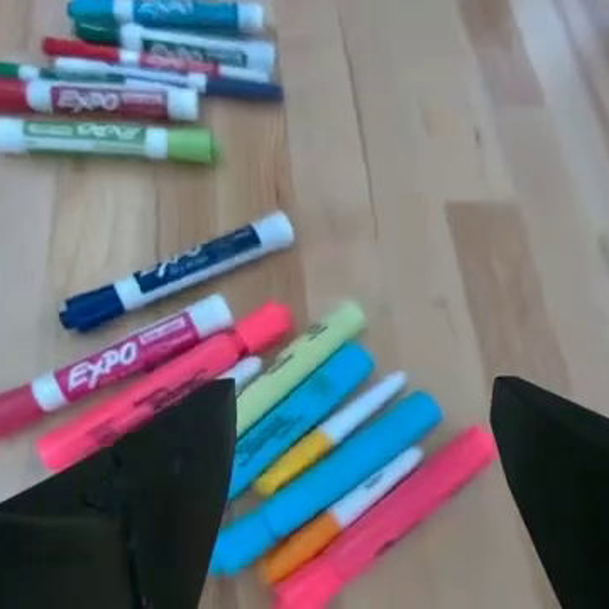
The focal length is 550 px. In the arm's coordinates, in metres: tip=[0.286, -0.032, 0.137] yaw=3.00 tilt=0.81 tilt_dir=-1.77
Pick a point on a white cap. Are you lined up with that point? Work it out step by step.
White cap: at (273, 227)
Going straight down, the gripper lands at: (324, 500)
Gap right in the image ≈ -0.027 m
Gap up in the image ≈ 0.133 m
Image right, in the arm's axes = (cos(yaw), sin(yaw)) = (cos(3.00), sin(3.00)) = (-0.990, 0.141)
Image up, in the arm's axes = (-sin(yaw), cos(yaw)) = (-0.141, -0.990)
Move = gap right × image right + gap up × image up = -0.027 × (-0.990, 0.141) + 0.133 × (-0.141, -0.990) = (0.008, -0.135) m
Goal = tip + move = (0.286, -0.032) + (0.008, -0.135) = (0.294, -0.167) m
Distance to move = √(0.008² + (-0.135)²) = 0.135 m
Lined up (within 0.02 m)? 0.135 ≥ 0.02, so no
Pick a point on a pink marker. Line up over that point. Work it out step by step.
Pink marker: at (14, 408)
Going straight down, the gripper lands at: (324, 500)
Gap right in the image ≈ -0.134 m
Gap up in the image ≈ 0.034 m
Image right, in the arm's axes = (cos(yaw), sin(yaw)) = (cos(3.00), sin(3.00)) = (-0.990, 0.141)
Image up, in the arm's axes = (-sin(yaw), cos(yaw)) = (-0.141, -0.990)
Move = gap right × image right + gap up × image up = -0.134 × (-0.990, 0.141) + 0.034 × (-0.141, -0.990) = (0.128, -0.053) m
Goal = tip + move = (0.286, -0.032) + (0.128, -0.053) = (0.414, -0.085) m
Distance to move = √(0.128² + (-0.053)²) = 0.139 m
Already lined up (within 0.02 m)? 0.139 ≥ 0.02, so no
